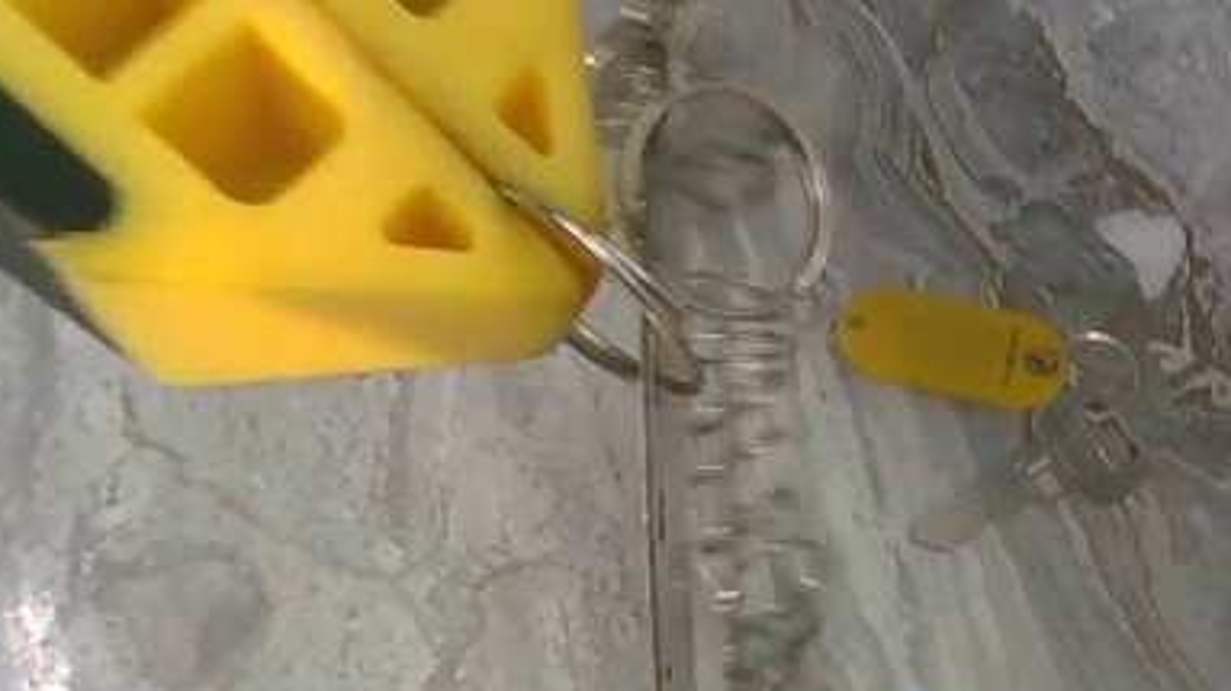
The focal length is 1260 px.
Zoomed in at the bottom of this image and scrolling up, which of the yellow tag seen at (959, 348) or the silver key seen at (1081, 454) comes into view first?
the silver key
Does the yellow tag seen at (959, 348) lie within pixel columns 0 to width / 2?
no
